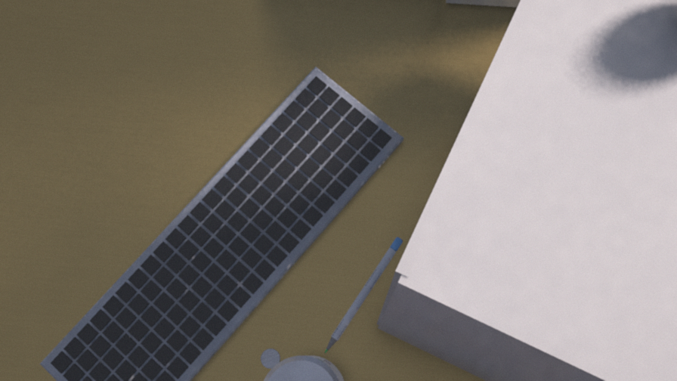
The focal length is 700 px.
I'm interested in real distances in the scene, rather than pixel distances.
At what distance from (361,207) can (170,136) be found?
23.2 centimetres

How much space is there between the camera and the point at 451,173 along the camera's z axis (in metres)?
0.28

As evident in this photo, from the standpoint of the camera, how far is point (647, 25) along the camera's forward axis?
0.29m

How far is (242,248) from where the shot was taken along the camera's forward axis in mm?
745

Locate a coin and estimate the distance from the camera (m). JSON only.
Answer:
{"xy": [270, 358], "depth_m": 0.732}

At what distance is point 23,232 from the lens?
77.5cm

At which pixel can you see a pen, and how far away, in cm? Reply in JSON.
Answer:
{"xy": [364, 292], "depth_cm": 73.8}

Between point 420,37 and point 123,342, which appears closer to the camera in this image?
point 123,342

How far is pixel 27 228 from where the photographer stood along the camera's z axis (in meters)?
0.78

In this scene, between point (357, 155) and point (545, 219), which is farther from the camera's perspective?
point (357, 155)

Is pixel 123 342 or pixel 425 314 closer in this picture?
pixel 425 314

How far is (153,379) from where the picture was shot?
2.363 ft

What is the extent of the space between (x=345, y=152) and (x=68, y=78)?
0.34 m

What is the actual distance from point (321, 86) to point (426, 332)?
1.303ft

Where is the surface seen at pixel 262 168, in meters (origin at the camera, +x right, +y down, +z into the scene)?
(-0.083, -0.024, 0.764)

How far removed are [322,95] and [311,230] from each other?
0.15 metres

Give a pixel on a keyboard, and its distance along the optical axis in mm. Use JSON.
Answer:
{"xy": [230, 242], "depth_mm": 750}

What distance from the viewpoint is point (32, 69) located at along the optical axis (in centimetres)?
82.0

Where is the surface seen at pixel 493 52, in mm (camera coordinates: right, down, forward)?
(177, -158, 803)

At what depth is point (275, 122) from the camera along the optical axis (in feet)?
2.54
